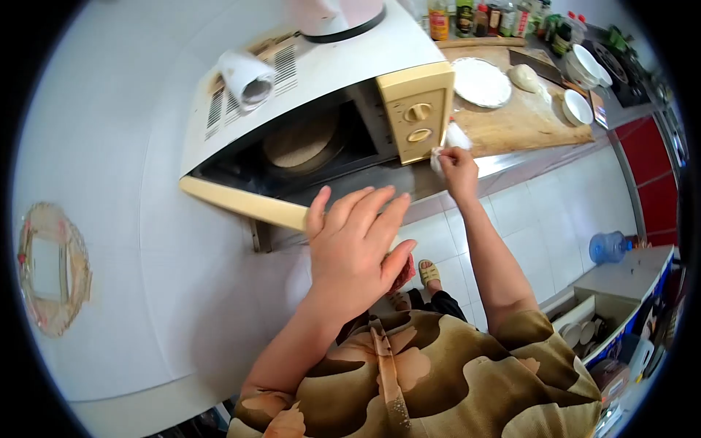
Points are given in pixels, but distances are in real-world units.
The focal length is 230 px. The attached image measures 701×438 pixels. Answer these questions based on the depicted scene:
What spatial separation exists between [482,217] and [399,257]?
0.683 feet

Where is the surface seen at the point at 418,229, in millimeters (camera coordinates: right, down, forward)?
(488, 97, 1718)

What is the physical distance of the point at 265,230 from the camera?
60.6 cm

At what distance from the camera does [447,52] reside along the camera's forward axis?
521 mm

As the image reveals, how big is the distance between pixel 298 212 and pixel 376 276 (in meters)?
0.109

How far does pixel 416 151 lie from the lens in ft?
1.446

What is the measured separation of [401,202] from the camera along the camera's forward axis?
0.214m

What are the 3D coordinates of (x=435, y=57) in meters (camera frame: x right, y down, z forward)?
(0.104, -0.209, 0.226)

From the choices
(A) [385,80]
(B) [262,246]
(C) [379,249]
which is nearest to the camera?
(C) [379,249]

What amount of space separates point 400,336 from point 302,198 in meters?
0.440

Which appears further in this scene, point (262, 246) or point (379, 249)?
point (262, 246)

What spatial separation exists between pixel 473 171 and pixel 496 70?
0.392 meters

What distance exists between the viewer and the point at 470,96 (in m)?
0.481

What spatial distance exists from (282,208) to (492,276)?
316 millimetres

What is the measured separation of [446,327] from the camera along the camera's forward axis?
0.245 metres

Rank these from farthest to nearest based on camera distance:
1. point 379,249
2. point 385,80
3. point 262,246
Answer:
1. point 262,246
2. point 385,80
3. point 379,249

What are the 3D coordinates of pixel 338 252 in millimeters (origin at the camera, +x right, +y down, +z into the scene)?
(-16, 32, 200)

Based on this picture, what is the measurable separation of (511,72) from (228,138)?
2.517 ft

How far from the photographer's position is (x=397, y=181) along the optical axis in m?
0.524

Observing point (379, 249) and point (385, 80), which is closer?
point (379, 249)

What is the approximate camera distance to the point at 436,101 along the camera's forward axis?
0.284m

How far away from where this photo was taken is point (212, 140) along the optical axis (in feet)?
1.047
